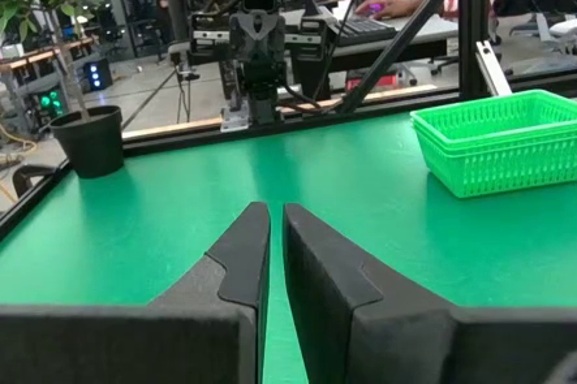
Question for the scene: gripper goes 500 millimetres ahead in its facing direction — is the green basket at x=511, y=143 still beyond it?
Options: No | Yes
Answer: No
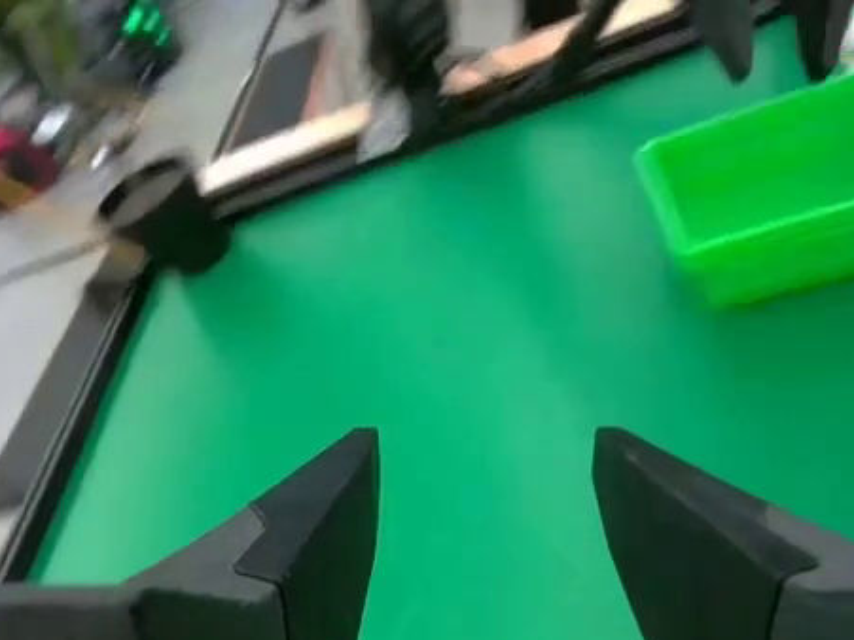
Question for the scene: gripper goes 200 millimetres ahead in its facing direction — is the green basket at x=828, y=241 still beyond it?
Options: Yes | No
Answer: Yes
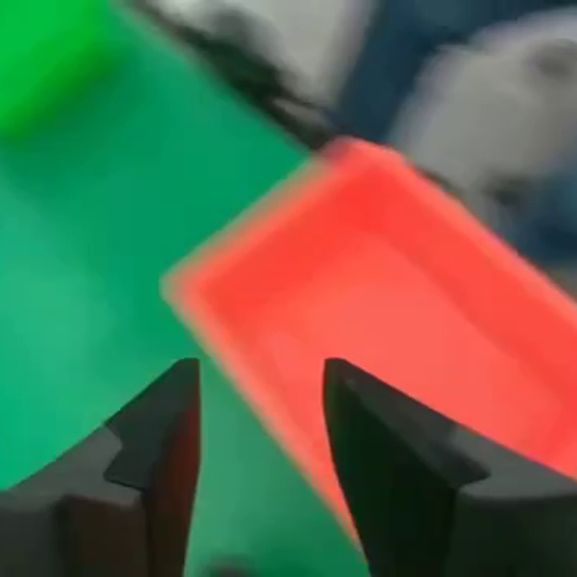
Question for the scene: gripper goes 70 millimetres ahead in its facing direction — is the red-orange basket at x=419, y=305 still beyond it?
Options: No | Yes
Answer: Yes
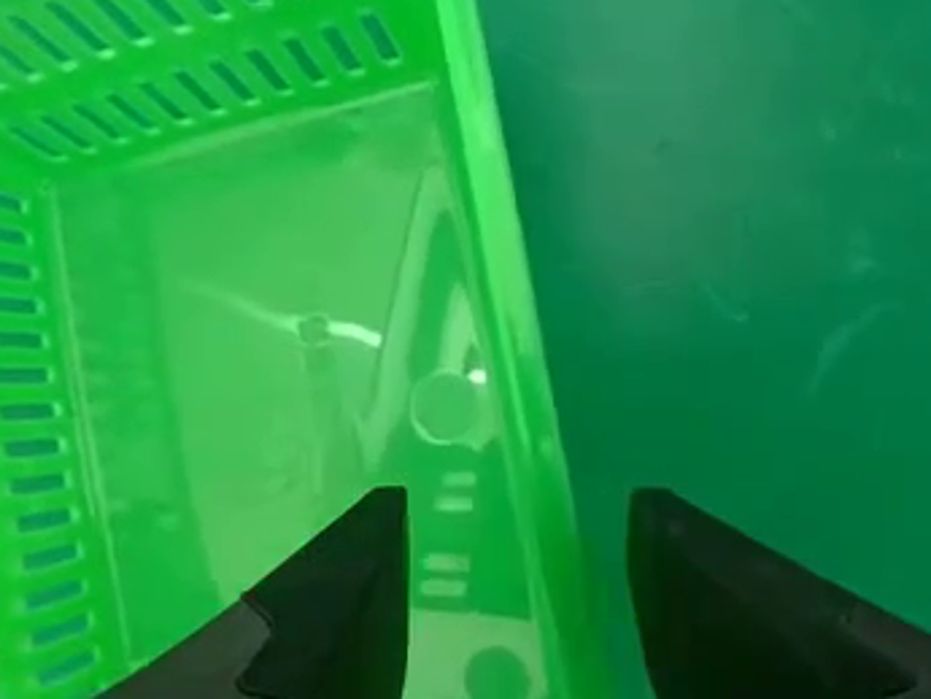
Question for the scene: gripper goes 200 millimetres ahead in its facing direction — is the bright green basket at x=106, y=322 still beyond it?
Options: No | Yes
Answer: No
